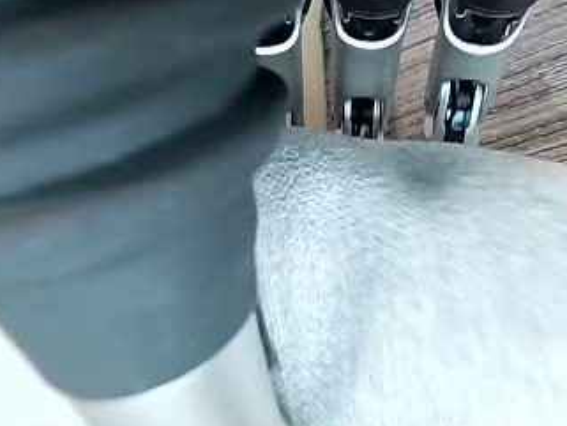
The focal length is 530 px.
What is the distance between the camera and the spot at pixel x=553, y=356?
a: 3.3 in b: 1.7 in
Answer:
a
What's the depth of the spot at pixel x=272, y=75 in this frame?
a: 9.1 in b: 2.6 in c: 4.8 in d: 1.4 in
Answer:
b
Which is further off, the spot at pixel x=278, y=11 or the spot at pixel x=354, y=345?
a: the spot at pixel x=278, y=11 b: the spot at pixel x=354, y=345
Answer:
b
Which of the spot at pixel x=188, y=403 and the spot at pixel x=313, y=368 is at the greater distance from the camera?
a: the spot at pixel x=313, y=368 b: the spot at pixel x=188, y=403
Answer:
a
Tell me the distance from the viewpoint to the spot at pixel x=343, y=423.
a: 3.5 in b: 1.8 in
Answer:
a
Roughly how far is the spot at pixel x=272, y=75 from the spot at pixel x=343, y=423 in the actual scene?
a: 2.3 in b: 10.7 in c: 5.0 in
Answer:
a
